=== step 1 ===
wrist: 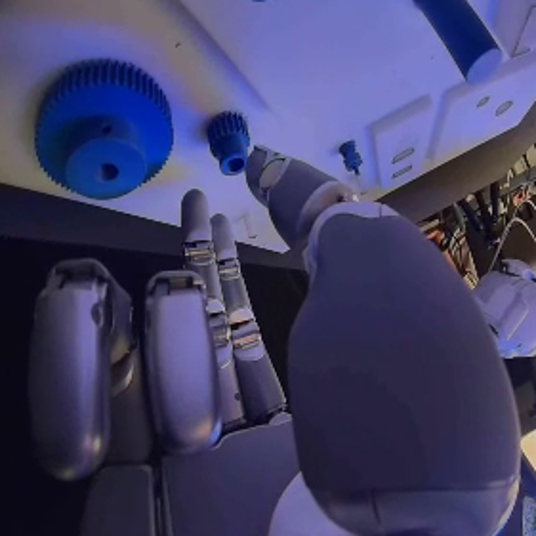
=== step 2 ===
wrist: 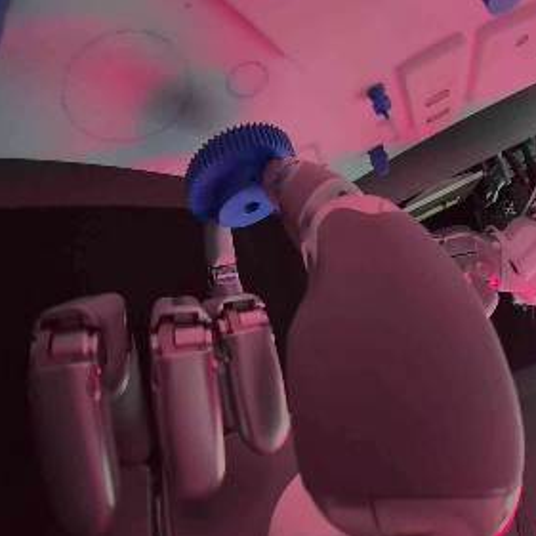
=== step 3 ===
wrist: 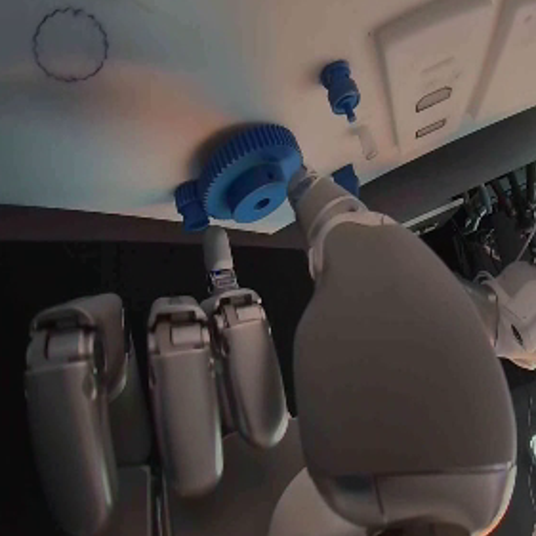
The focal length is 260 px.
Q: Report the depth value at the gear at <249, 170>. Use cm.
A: 13.3 centimetres
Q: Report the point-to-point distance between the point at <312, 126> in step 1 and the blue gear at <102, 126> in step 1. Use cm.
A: 12.2 centimetres
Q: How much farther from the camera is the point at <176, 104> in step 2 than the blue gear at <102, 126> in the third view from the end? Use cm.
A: 4.6 centimetres
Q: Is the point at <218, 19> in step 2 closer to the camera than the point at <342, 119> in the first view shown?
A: Yes
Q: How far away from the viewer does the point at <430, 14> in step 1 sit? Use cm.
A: 6.8 centimetres
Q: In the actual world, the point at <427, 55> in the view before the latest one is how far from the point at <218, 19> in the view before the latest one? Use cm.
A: 14.1 centimetres
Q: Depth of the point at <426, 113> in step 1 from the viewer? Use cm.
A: 16.0 centimetres
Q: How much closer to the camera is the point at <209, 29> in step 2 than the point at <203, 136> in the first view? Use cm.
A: 4.1 centimetres
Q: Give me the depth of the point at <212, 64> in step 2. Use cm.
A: 11.1 centimetres
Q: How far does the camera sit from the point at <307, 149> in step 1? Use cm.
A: 18.0 centimetres
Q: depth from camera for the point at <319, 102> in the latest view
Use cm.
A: 12.0 centimetres
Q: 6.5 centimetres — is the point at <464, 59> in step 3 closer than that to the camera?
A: No
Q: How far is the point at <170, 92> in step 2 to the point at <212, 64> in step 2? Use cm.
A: 2.5 centimetres
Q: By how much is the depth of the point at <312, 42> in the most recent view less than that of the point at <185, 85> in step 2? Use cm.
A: 3.3 centimetres
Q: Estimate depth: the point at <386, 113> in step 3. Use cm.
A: 13.8 centimetres
